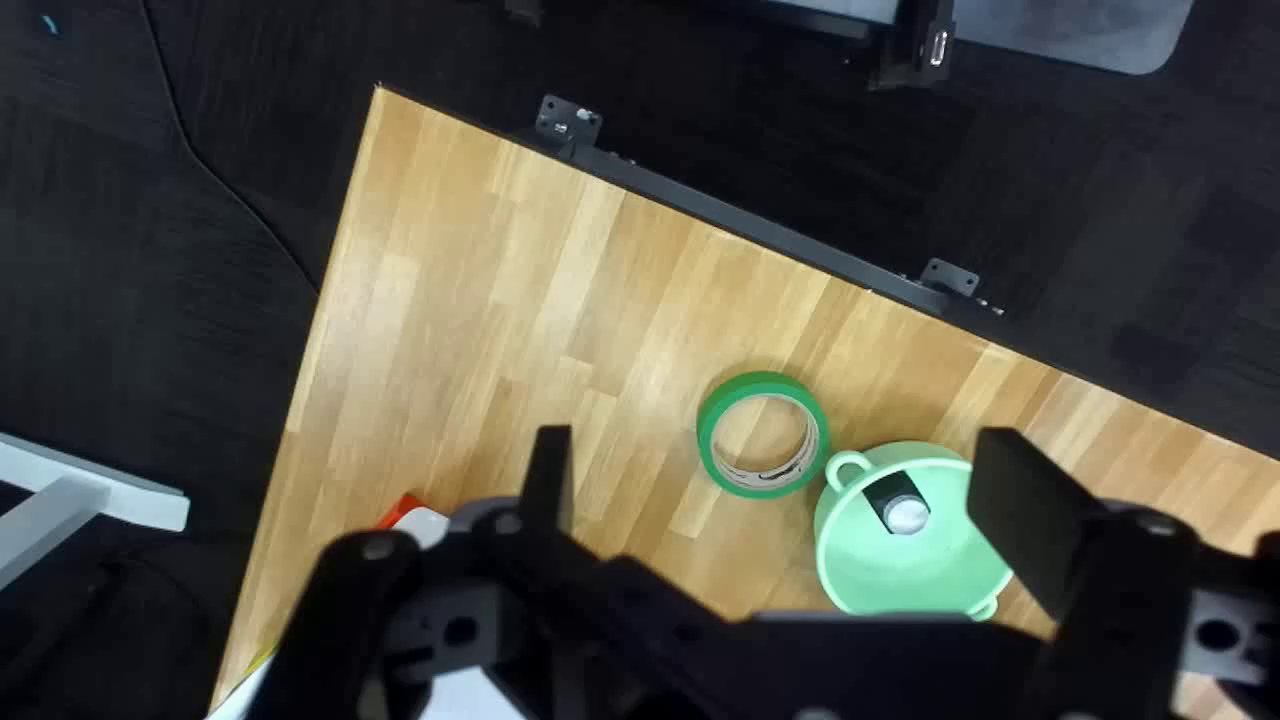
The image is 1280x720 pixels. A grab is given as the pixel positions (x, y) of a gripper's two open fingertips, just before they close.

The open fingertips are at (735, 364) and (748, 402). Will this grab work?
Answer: Yes

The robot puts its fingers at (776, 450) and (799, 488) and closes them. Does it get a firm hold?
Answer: No

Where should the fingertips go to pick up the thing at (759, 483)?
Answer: [[704, 476], [745, 456]]

